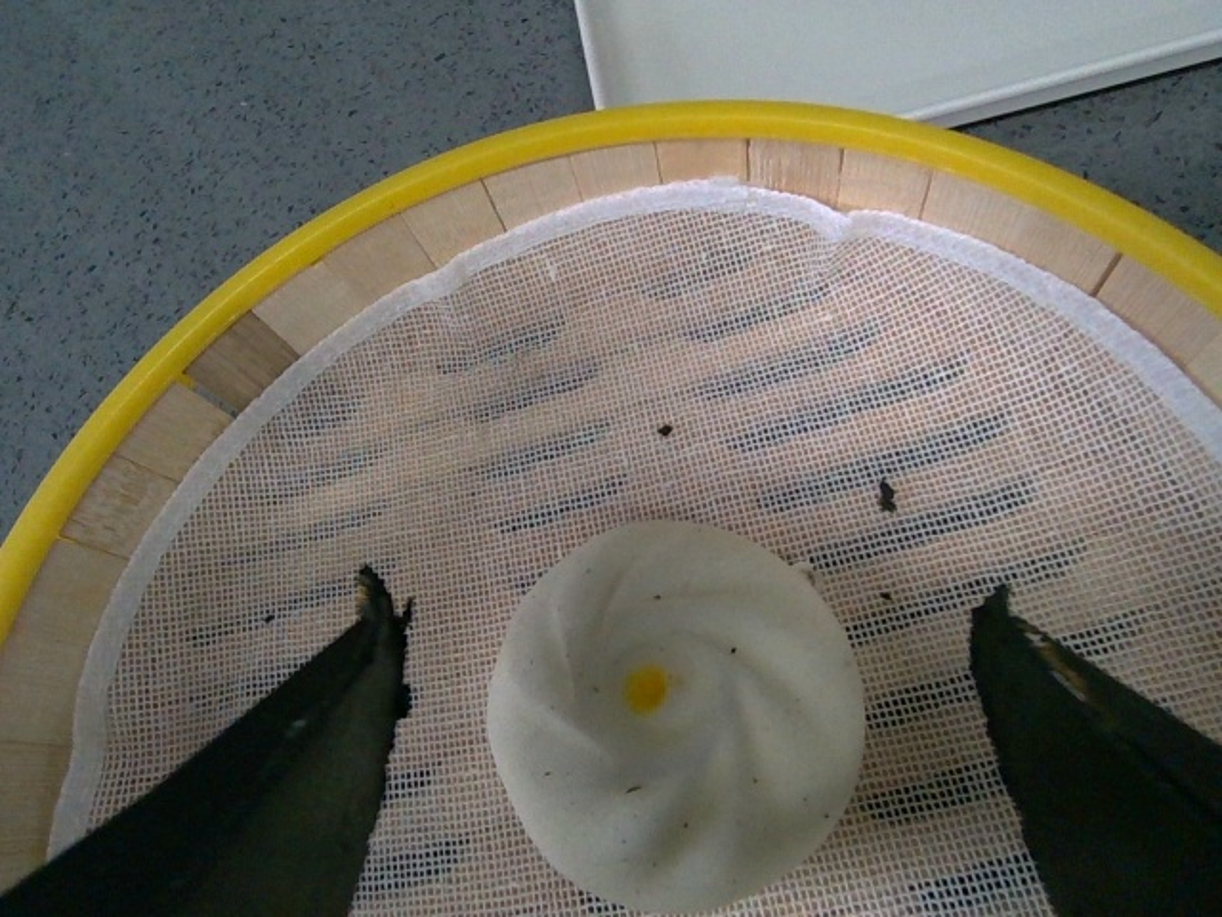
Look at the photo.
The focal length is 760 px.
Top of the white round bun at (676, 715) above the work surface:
6 centimetres.
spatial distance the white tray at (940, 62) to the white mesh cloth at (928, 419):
13 centimetres.
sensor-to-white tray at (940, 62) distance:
22 centimetres.
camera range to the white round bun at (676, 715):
10 centimetres.
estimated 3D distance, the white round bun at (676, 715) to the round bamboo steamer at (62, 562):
11 centimetres.
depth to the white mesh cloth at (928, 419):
14 centimetres.
